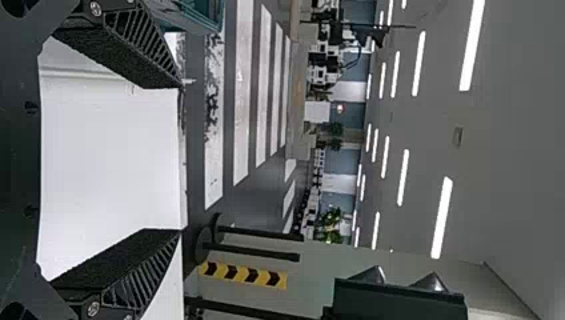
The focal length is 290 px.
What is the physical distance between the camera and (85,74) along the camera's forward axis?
36.8 centimetres

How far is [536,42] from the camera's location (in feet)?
8.021

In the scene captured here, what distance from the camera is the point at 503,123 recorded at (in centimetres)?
278.6

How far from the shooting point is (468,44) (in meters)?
3.641

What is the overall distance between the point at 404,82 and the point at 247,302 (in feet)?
20.975

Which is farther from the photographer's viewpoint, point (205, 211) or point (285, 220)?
point (285, 220)

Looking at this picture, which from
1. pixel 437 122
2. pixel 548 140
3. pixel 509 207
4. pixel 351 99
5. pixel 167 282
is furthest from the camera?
pixel 351 99

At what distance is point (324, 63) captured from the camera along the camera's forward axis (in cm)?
886.3

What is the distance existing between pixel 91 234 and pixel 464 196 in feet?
12.759

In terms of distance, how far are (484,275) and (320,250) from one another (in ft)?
4.985

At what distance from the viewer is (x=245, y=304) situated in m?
2.515

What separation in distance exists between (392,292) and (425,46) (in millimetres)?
5377

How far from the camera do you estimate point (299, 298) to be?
2426 mm

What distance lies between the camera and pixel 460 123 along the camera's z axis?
12.229ft

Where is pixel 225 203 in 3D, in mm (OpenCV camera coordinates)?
(-616, 485, 3140)

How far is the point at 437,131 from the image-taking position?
4.519m

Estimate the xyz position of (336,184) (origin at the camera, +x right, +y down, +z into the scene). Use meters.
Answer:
(2.362, 1.144, 12.719)

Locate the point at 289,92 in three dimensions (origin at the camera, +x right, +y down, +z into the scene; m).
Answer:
(0.162, -1.497, 6.561)

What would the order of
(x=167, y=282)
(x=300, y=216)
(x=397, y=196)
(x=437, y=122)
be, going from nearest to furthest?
(x=167, y=282) → (x=437, y=122) → (x=397, y=196) → (x=300, y=216)

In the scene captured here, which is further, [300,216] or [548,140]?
[300,216]

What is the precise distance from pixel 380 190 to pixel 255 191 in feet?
18.061

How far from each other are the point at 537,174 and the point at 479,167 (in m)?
0.894

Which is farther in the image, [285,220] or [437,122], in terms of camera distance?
[285,220]
